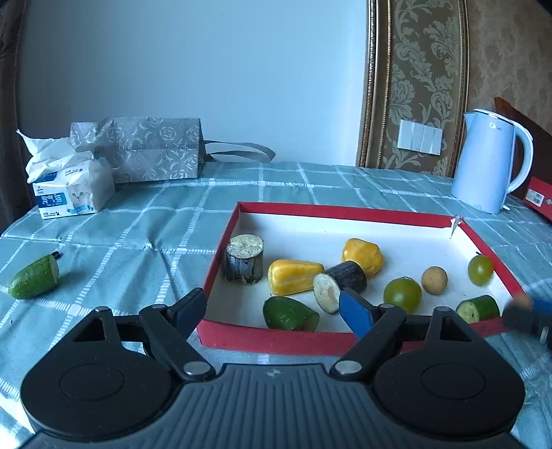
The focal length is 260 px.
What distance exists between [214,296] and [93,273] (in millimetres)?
147

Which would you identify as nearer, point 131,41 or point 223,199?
point 223,199

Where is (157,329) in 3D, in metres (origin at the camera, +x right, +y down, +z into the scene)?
(-0.039, 0.034, 0.077)

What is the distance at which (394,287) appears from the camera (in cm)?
19.5

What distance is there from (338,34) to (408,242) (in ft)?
2.055

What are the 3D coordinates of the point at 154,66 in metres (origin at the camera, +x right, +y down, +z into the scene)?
(-0.344, -0.474, 0.578)

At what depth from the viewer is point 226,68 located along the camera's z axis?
0.603m

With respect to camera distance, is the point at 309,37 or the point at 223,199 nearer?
the point at 223,199

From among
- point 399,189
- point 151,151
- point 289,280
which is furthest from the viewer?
point 399,189

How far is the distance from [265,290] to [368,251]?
10.8 cm

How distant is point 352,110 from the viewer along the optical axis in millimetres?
660

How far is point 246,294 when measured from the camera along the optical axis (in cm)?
22.2

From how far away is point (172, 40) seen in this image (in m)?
0.548

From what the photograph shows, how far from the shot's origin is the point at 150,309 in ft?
0.305

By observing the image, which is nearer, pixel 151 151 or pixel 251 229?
pixel 251 229

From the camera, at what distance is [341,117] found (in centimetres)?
68.1

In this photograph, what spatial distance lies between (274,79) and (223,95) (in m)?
0.149

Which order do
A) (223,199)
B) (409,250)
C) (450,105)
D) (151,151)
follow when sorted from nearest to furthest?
(409,250) → (223,199) → (151,151) → (450,105)

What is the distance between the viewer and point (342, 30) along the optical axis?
0.555m

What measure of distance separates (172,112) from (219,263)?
0.613 meters

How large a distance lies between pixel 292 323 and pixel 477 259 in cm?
23.3

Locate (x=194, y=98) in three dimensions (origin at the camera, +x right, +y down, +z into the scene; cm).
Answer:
(-22.2, -37.0, 63.8)

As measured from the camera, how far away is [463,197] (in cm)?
48.4
